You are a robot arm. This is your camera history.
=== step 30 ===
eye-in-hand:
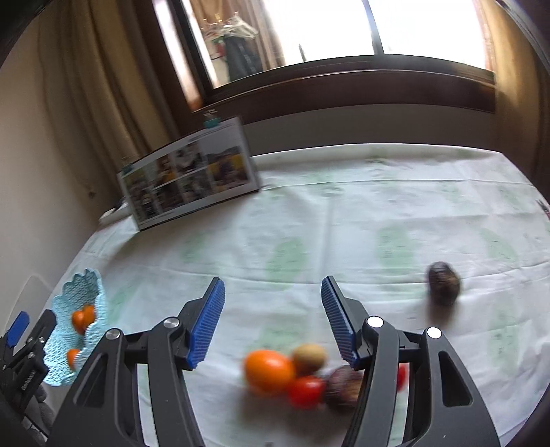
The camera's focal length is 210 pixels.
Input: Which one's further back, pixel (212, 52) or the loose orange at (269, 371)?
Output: pixel (212, 52)
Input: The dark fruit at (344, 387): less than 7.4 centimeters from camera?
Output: No
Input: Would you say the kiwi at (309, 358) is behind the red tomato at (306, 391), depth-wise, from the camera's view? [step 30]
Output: Yes
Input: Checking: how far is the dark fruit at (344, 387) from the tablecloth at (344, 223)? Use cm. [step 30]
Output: 19.4
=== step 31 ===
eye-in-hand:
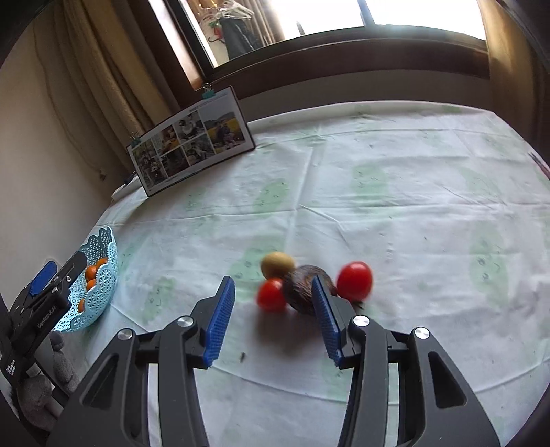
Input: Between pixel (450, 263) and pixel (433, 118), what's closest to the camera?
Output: pixel (450, 263)
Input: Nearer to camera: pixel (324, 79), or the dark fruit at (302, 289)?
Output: dark fruit at (302, 289)
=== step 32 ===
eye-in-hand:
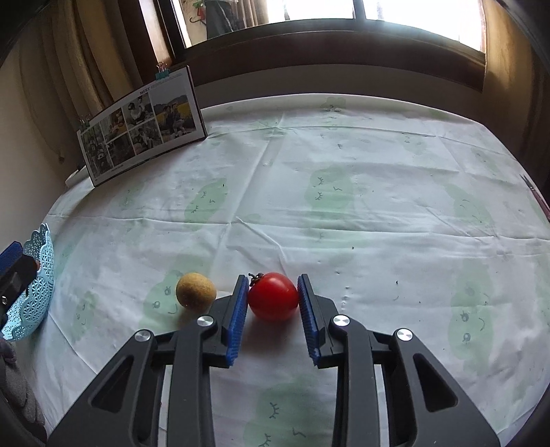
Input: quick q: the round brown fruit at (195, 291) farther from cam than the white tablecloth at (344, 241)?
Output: No
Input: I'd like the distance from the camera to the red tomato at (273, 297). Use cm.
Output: 11.0
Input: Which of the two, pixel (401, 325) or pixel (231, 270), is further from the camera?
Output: pixel (231, 270)
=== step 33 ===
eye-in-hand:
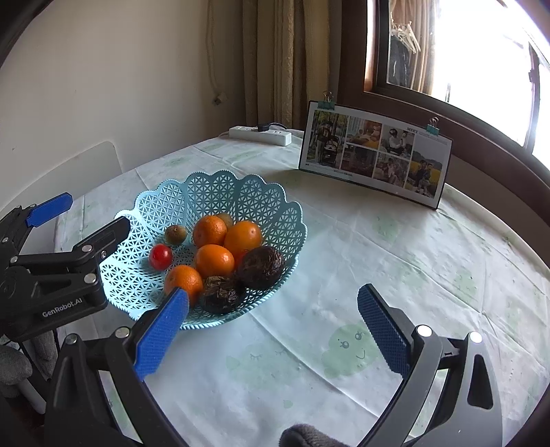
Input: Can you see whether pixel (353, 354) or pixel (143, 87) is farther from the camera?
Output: pixel (143, 87)
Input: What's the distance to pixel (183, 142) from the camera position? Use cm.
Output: 79.3
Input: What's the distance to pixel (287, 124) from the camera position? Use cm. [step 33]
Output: 78.5
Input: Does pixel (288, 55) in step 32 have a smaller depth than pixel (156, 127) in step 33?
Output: Yes
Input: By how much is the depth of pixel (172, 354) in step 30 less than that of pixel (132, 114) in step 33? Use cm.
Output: 51.8
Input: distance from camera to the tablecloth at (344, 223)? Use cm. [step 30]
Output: 25.7
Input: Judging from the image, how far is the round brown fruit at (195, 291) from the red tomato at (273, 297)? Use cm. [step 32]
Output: 5.1
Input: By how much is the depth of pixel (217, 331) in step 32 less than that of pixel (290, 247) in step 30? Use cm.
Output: 17.7
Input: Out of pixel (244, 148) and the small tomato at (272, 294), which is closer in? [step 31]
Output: small tomato at (272, 294)
